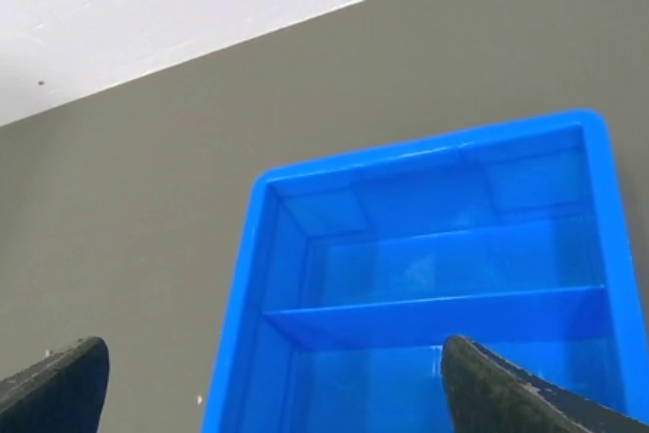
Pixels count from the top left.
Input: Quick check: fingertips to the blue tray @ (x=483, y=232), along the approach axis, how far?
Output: Along where the gripper points, the separation between its tips and the blue tray @ (x=483, y=232) is 174 millimeters.
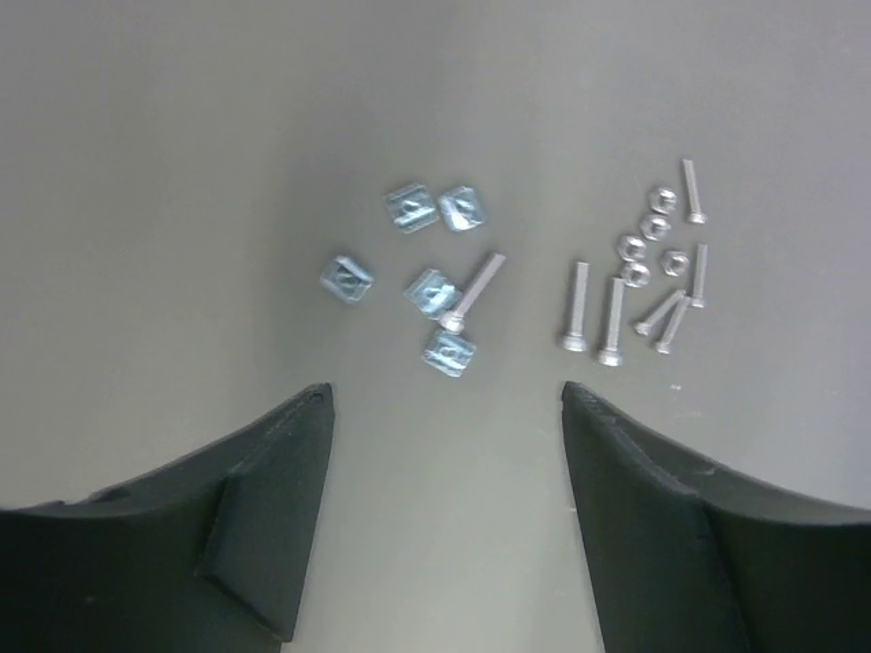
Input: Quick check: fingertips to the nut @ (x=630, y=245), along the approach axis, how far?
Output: Along where the gripper points, the separation between its tips and the nut @ (x=630, y=245) is 142 millimeters.
